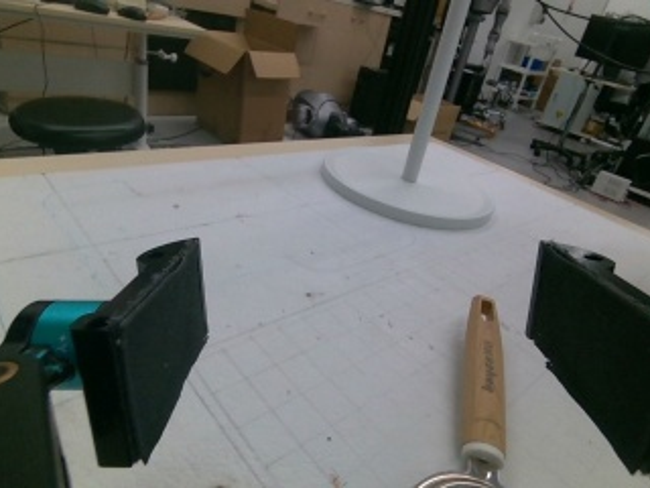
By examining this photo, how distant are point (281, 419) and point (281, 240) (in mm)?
175

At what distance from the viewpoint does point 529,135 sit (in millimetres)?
4239

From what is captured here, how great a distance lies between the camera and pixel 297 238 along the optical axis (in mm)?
378

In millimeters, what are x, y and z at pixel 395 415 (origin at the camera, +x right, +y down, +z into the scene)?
(37, 91, 234)

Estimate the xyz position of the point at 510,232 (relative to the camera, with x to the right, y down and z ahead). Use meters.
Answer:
(0.204, -0.012, 0.484)

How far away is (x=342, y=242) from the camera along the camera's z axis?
1.267 feet

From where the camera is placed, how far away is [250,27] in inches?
99.08

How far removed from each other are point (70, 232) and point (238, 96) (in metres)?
2.13

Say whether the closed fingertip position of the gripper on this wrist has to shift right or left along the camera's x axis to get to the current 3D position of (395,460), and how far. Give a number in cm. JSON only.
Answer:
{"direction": "right", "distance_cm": 2.4}

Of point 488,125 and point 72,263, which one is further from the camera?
point 488,125

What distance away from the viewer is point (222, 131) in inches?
97.89

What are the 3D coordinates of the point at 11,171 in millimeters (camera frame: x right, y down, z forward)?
(-274, -63, 383)

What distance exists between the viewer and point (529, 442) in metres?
0.23

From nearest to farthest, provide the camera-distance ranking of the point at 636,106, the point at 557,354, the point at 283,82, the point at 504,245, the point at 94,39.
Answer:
the point at 557,354 < the point at 504,245 < the point at 94,39 < the point at 283,82 < the point at 636,106

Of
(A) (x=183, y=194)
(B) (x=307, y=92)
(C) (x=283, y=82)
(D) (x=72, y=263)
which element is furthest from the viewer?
(B) (x=307, y=92)

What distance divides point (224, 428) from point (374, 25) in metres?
3.55

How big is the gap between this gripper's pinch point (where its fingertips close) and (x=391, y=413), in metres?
0.15

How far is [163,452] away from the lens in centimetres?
19.2

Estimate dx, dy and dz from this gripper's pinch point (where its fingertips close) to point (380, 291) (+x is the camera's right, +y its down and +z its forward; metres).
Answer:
(0.033, 0.029, 0.220)

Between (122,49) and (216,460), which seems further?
(122,49)

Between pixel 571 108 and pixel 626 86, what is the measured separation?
1.609 feet

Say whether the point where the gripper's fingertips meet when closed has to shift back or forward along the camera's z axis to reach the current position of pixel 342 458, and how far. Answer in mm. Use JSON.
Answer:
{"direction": "forward", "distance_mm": 92}

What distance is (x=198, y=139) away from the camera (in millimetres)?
2455

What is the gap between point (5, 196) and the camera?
0.35m

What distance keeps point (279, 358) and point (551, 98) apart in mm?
4538

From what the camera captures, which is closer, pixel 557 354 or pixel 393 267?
pixel 557 354

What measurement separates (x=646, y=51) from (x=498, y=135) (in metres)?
1.19
